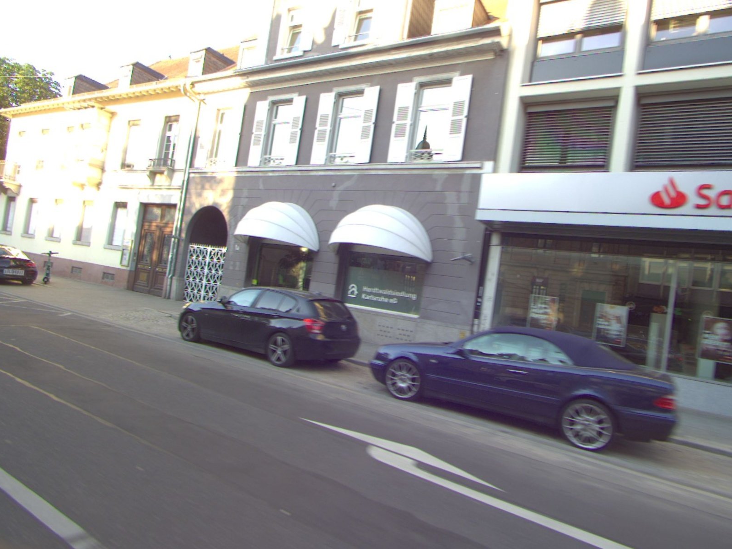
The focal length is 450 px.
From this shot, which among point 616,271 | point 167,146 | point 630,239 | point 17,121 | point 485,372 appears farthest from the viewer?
point 17,121

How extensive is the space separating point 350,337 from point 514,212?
457 centimetres

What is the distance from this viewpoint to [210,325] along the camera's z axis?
953cm

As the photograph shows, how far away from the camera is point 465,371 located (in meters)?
6.41

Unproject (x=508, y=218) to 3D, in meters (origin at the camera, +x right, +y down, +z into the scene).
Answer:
(3.22, -1.22, 10.03)

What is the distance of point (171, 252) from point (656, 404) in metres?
17.3

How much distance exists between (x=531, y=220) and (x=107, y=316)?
1094cm

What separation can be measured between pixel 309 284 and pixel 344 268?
144 inches

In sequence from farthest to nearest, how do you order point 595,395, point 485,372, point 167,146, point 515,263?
point 167,146
point 515,263
point 485,372
point 595,395

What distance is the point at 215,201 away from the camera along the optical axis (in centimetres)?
1735

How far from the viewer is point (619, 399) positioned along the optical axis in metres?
5.37

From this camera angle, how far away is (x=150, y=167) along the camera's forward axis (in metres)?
19.6

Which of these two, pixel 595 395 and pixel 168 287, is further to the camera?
pixel 168 287

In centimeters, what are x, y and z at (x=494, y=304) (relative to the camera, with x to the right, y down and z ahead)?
(322, 72, 1105)

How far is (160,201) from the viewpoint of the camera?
19.2 m

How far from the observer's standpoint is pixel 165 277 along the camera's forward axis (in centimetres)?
1844

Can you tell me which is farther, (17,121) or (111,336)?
(17,121)

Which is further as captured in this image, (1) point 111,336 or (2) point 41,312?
(2) point 41,312

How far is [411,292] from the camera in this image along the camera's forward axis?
503 inches

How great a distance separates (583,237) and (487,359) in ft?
17.7

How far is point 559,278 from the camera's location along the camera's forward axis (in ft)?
46.5

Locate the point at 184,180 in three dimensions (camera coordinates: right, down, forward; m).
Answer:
(-7.08, -3.54, 18.33)

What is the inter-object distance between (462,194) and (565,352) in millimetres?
6748
